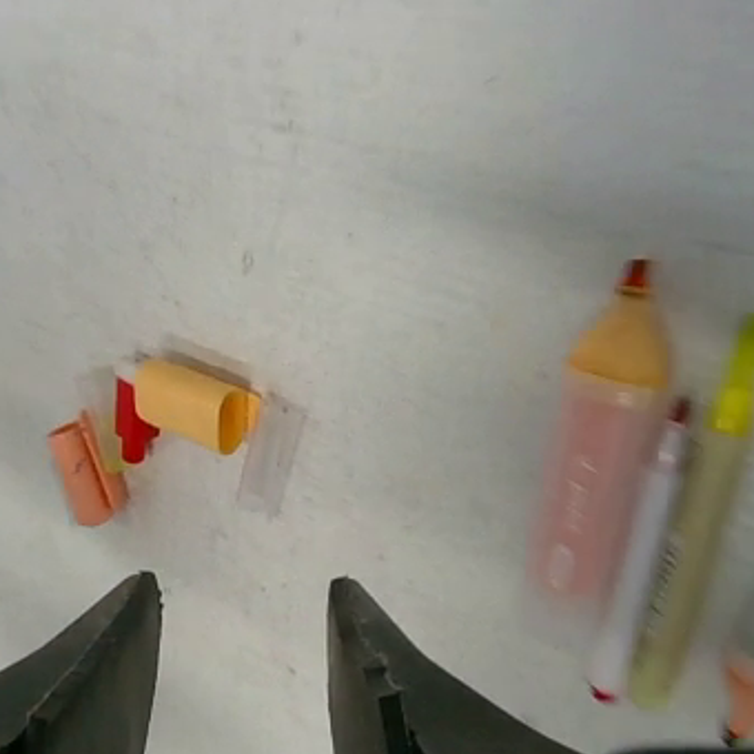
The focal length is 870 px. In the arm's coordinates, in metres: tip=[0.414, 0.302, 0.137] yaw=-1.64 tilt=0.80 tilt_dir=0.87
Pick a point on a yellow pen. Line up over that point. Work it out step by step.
Yellow pen: pixel (701, 533)
Spot straight below the gripper: (532, 425)
Offset right in the picture ≈ 0.048 m
Offset up in the picture ≈ -0.013 m
Picture right, in the arm's axes = (cos(yaw), sin(yaw)) = (cos(-1.64), sin(-1.64)) = (-0.069, -0.998)
Picture up, in the arm's axes = (-sin(yaw), cos(yaw)) = (0.998, -0.069)
Move = offset right × picture right + offset up × picture up = 0.048 × (-0.069, -0.998) + (-0.013) × (0.998, -0.069) = (-0.016, -0.047) m
New position = tip + move = (0.414, 0.302) + (-0.016, -0.047) = (0.398, 0.255) m
Length of the move = √((-0.016)² + (-0.047)²) = 0.050 m
Lined up to begin with (within 0.02 m)? 0.050 ≥ 0.02, so no
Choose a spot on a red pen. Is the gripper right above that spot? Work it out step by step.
Red pen: pixel (644, 551)
Spot straight below the gripper: (532, 425)
Offset right in the picture ≈ 0.037 m
Offset up in the picture ≈ -0.022 m
Picture right, in the arm's axes = (cos(yaw), sin(yaw)) = (cos(-1.64), sin(-1.64)) = (-0.069, -0.998)
Picture up, in the arm's axes = (-sin(yaw), cos(yaw)) = (0.998, -0.069)
Move = offset right × picture right + offset up × picture up = 0.037 × (-0.069, -0.998) + (-0.022) × (0.998, -0.069) = (-0.025, -0.035) m
New position = tip + move = (0.414, 0.302) + (-0.025, -0.035) = (0.389, 0.267) m
Length of the move = √((-0.025)² + (-0.035)²) = 0.043 m
Lined up (within 0.02 m)? 0.043 ≥ 0.02, so no
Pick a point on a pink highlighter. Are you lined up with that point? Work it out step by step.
Pink highlighter: pixel (595, 451)
Spot straight below the gripper: (532, 425)
Offset right in the picture ≈ 0.022 m
Offset up in the picture ≈ 0.003 m
Picture right, in the arm's axes = (cos(yaw), sin(yaw)) = (cos(-1.64), sin(-1.64)) = (-0.069, -0.998)
Picture up, in the arm's axes = (-sin(yaw), cos(yaw)) = (0.998, -0.069)
Move = offset right × picture right + offset up × picture up = 0.022 × (-0.069, -0.998) + 0.003 × (0.998, -0.069) = (0.001, -0.022) m
New position = tip + move = (0.414, 0.302) + (0.001, -0.022) = (0.415, 0.280) m
Length of the move = √(0.001² + (-0.022)²) = 0.022 m
Lined up (within 0.02 m)? 0.022 ≥ 0.02, so no
